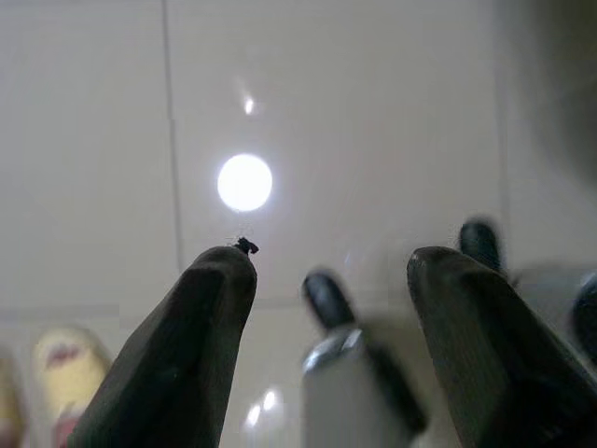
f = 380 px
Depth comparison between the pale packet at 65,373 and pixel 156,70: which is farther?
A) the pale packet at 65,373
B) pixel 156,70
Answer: B
